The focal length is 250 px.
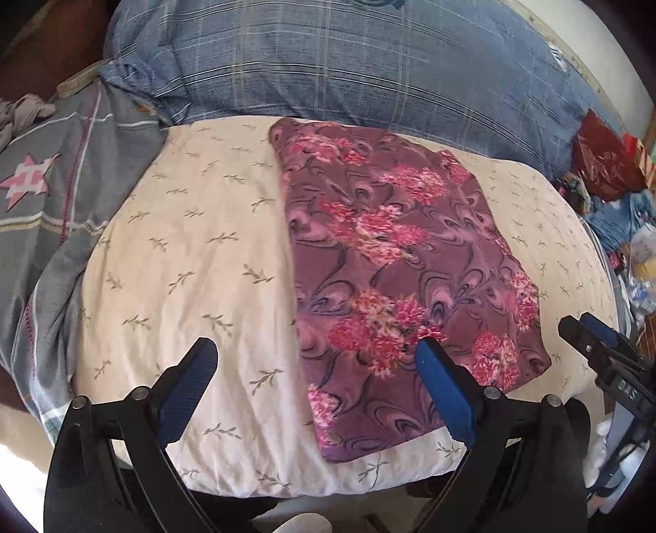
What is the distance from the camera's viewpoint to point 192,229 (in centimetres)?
21.0

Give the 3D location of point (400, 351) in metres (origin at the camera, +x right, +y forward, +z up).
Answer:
(0.052, 0.142, -0.051)

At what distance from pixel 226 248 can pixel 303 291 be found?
90 millimetres

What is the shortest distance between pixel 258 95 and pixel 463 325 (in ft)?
1.434

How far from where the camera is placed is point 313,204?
0.563 feet

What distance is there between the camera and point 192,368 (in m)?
0.083

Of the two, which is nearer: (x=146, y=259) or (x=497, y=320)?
(x=497, y=320)

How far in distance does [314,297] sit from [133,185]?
0.894 feet

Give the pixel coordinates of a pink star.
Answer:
(27, 180)

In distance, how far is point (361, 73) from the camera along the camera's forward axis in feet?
1.091

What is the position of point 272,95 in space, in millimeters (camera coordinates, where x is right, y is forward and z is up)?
(-73, 353, 292)

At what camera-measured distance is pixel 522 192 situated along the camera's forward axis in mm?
330

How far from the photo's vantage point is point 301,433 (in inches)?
5.38

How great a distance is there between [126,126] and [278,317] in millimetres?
357

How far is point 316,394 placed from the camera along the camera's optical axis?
4.90 inches

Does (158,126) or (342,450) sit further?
(158,126)

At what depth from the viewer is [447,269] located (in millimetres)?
160

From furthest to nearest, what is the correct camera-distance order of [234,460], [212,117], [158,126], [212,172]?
[212,117]
[158,126]
[212,172]
[234,460]
